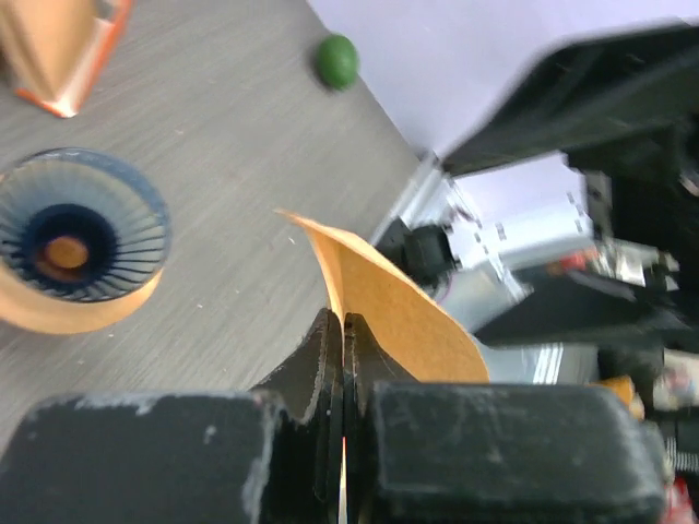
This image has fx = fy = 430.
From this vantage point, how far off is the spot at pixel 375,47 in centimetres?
75.4 cm

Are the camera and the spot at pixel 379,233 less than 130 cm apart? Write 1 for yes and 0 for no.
1

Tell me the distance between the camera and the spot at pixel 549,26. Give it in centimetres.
62.5 cm

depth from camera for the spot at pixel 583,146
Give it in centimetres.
19.8 cm

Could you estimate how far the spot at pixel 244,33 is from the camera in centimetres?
61.6 cm

